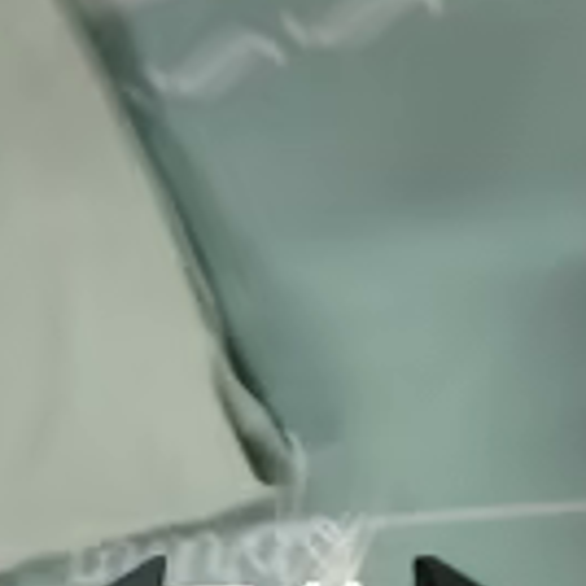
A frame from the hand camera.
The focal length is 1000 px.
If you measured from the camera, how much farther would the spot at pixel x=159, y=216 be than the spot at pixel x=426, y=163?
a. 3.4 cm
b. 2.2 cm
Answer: a
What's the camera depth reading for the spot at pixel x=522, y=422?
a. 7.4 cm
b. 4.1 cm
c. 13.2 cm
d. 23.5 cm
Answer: d
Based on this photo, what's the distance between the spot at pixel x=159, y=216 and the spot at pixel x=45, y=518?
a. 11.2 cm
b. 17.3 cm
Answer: a
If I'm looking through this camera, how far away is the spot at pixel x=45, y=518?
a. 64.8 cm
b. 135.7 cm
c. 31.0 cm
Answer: c
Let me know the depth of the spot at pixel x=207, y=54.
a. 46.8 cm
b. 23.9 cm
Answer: b
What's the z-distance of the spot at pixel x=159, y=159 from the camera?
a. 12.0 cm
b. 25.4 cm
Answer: b
